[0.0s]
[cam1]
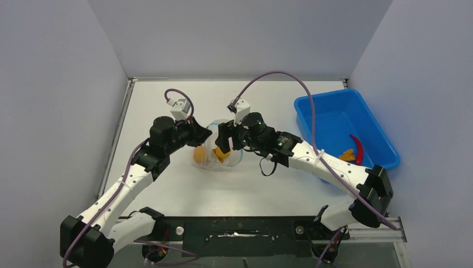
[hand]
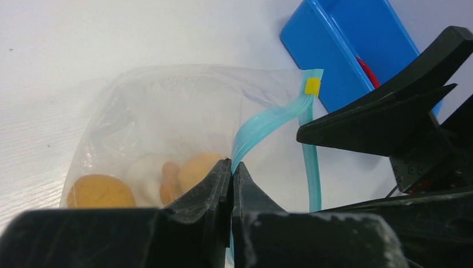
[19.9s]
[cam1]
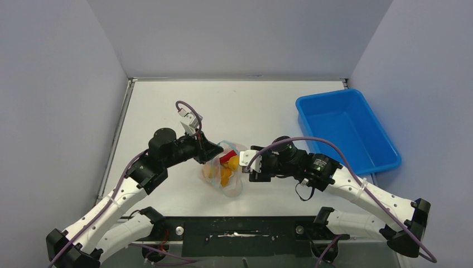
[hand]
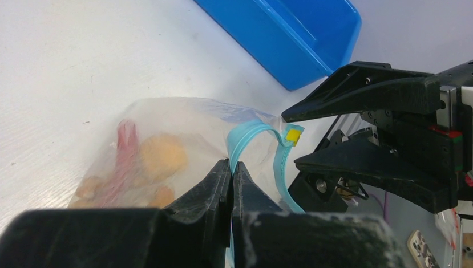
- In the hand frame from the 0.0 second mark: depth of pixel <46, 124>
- Maybe 29.2 cm.
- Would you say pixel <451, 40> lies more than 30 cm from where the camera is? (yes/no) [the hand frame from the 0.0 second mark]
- No.
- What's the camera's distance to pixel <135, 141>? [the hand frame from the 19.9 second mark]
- The camera is 36.1 cm from pixel <135, 141>.
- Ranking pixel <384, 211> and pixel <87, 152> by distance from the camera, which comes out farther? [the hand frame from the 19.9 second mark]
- The more distant is pixel <384, 211>.
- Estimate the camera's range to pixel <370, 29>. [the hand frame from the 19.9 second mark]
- I'd say 65.4 cm.
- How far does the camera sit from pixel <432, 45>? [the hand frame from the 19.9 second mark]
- Approximately 60.5 cm.
